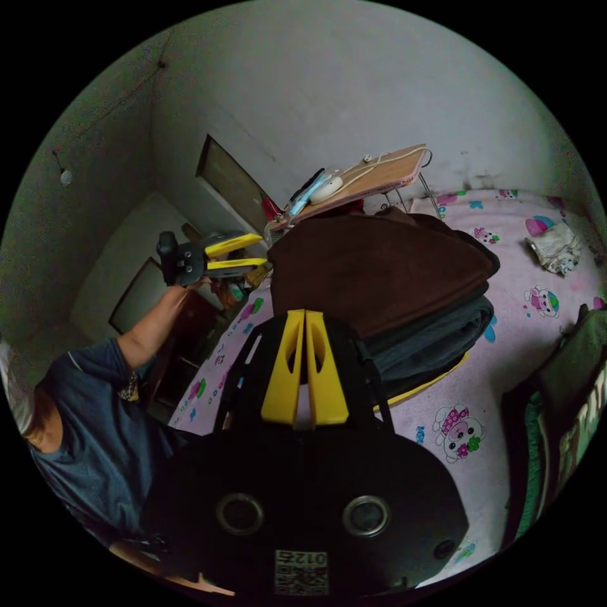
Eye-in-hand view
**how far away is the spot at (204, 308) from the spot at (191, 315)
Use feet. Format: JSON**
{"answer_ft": 1.0}

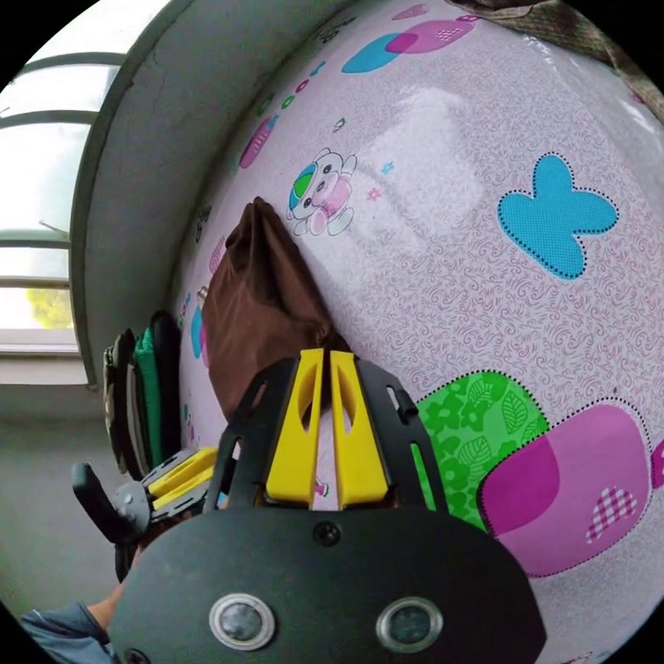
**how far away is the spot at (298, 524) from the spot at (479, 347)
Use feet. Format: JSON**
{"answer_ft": 0.6}

